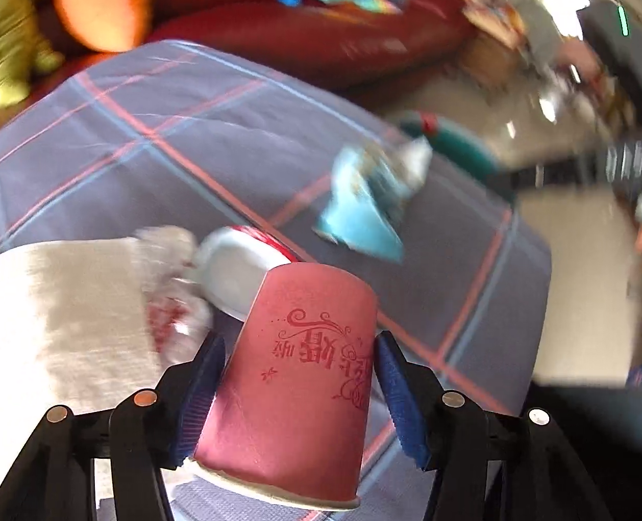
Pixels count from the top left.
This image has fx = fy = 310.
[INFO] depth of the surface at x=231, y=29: 589 mm
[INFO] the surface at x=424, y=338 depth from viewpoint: 196 mm
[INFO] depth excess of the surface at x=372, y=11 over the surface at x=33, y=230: 755 mm
